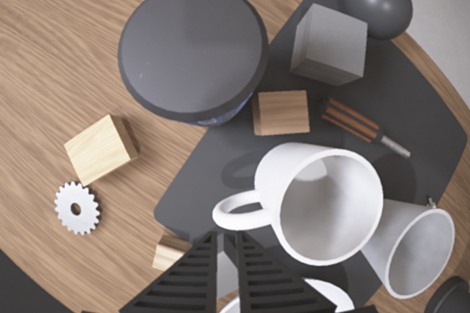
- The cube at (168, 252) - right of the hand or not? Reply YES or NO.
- NO
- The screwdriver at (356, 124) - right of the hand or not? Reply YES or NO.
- YES
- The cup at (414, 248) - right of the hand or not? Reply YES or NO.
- YES
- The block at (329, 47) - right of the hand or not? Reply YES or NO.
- YES
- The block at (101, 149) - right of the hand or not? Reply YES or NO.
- NO
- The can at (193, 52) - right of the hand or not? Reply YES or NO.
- NO
